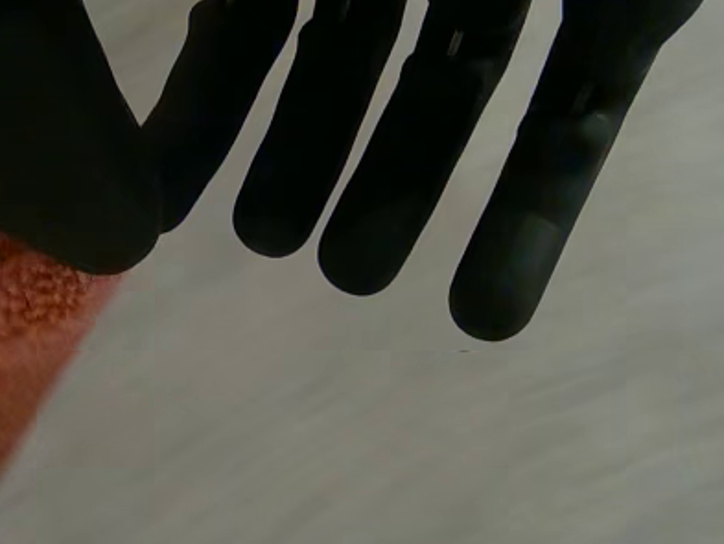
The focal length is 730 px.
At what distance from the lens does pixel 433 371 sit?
1.829 ft

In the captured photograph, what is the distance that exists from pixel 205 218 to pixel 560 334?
284mm

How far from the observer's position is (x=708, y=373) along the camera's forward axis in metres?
0.591

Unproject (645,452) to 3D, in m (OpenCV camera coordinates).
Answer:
(0.216, 0.139, 0.580)

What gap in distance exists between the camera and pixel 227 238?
538 mm

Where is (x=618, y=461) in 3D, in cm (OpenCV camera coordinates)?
(19.4, 14.6, 57.7)

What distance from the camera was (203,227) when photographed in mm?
535

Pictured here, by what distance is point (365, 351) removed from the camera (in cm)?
54.9

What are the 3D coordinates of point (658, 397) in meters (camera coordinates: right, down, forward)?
(0.226, 0.097, 0.584)

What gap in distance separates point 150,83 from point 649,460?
1.573 feet

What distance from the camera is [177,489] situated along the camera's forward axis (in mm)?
517

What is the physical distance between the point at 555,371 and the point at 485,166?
16.5 centimetres

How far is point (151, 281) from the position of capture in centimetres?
52.6

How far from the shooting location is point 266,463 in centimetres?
53.1

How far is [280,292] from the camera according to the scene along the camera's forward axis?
21.31 inches

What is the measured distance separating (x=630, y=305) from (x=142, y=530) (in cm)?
40.7

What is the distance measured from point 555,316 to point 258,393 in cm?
23.4

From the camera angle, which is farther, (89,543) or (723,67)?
(723,67)

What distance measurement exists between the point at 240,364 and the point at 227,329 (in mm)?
28
